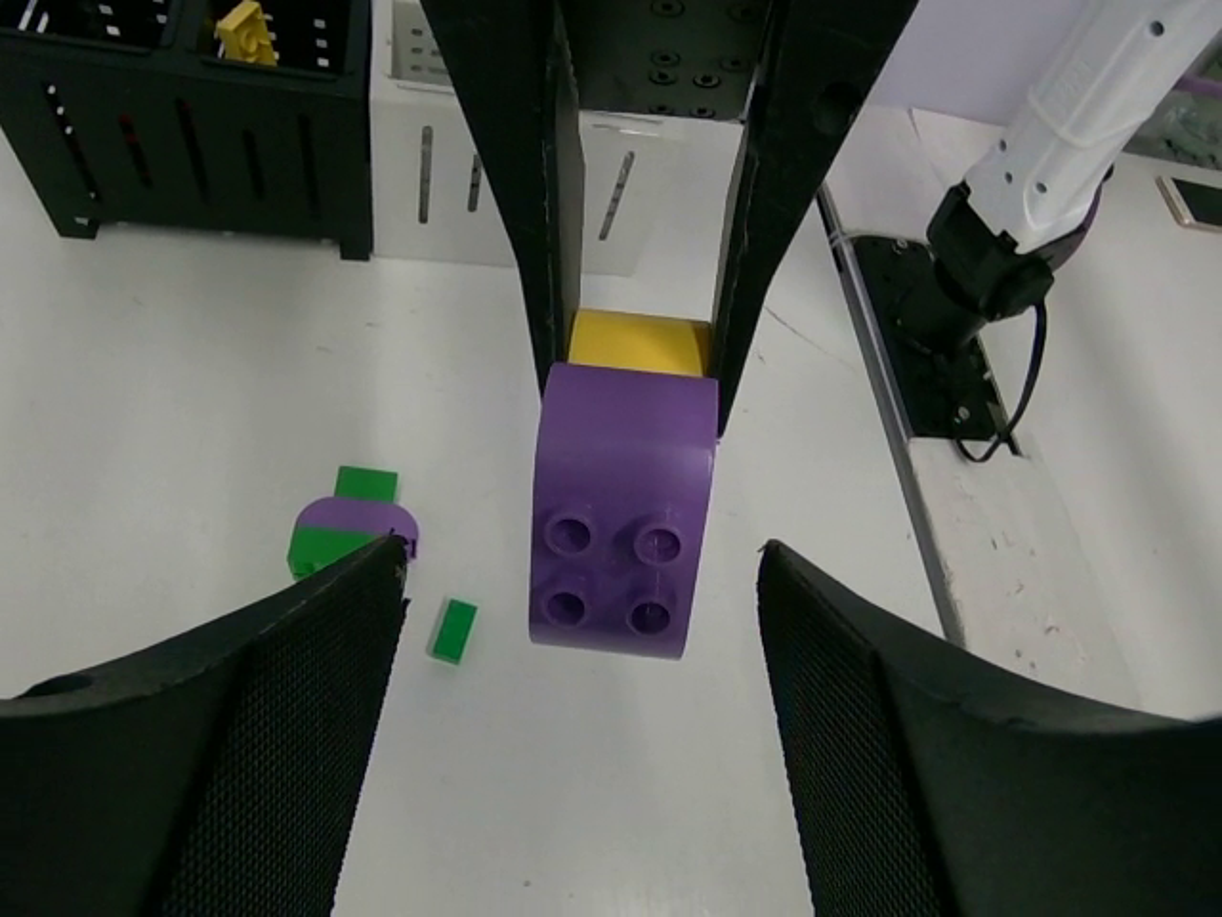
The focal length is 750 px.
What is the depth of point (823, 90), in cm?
12.1
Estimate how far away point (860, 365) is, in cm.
58.6
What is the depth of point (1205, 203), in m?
0.832
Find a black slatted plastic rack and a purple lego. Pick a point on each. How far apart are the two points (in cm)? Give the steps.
Black slatted plastic rack: at (191, 134), depth: about 41.9 cm
Purple lego: at (621, 501), depth: about 13.1 cm
Gap across the image: about 30.7 cm
Depth gap = 41.9 - 13.1 = 28.8 cm
Total distance = sqrt(gap across the image^2 + depth gap^2) = sqrt(30.7^2 + 28.8^2) = 42.1 cm
